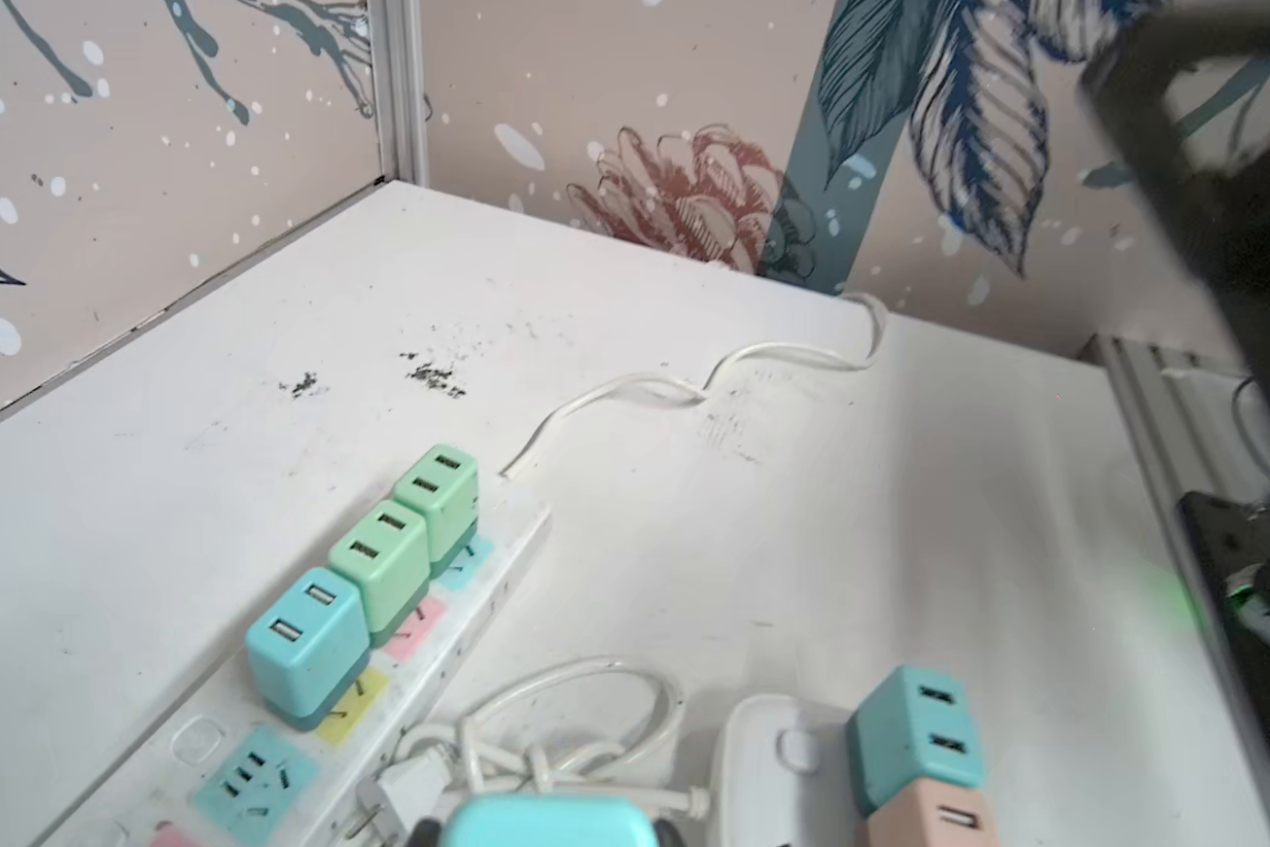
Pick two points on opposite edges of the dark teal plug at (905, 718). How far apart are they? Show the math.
Physical size ≈ 3.7 cm
Edge pixels: (894, 670), (919, 777)
Apparent size = √((919 − 894)² + (777 − 670)²) = 110 px
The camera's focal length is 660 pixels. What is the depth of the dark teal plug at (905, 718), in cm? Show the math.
Distance = focal length × physical size ÷ apparent size = 660 × 3.7 ÷ 110 = 22.2 cm
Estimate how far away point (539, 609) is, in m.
0.35
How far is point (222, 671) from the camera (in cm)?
28.0
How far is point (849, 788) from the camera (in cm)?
26.1
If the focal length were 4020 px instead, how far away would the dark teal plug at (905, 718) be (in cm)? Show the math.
Distance = focal length × physical size ÷ apparent size = 4020 × 3.7 ÷ 110 = 135.2 cm
